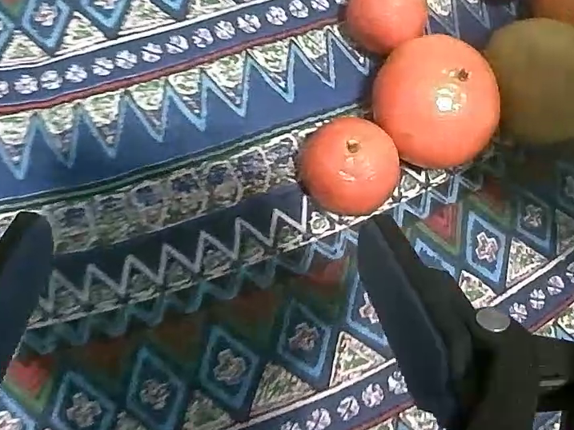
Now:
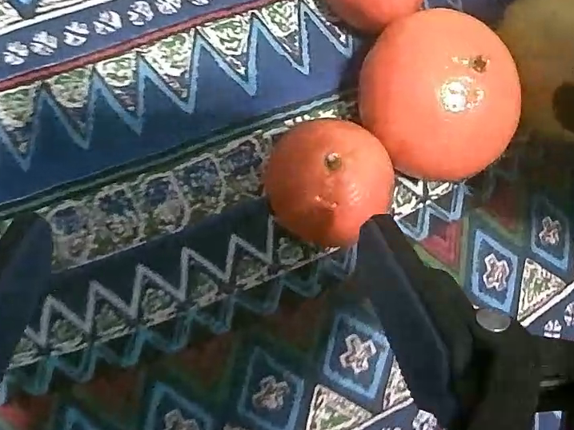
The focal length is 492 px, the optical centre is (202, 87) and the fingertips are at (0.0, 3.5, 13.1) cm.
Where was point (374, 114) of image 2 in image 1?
[384, 116]
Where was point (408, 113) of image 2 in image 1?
[412, 115]
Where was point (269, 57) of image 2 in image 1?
[303, 73]
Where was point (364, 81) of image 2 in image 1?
[376, 92]
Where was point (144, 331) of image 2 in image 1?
[204, 283]
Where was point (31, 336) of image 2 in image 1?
[112, 286]
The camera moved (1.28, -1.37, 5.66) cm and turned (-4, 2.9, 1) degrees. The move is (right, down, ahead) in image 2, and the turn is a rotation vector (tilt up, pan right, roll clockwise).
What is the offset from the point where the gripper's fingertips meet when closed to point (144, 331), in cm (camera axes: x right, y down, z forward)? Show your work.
Same point in image 1: (204, 283)
Lens distortion: too large to triangulate
Estimated depth ≈ 16.3 cm
Right of the camera ≈ -2.1 cm
Down from the camera ≈ 8.9 cm
From the fingertips = (right, down, depth) - fingertips = (-2.1, 8.9, 16.3) - (0.0, 3.5, 13.1) = (-2.1, 5.4, 3.2) cm
Would closing now pinch that exact spot? no
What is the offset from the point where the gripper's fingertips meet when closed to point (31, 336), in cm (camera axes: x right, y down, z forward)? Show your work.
Same point in image 1: (112, 286)
Lens distortion: too large to triangulate
Estimated depth ≈ 15.6 cm
Right of the camera ≈ -6.3 cm
Down from the camera ≈ 9.1 cm
From the fingertips = (right, down, depth) - fingertips = (-6.3, 9.1, 15.6) - (0.0, 3.5, 13.1) = (-6.3, 5.6, 2.5) cm
Would closing now pinch that exact spot? no
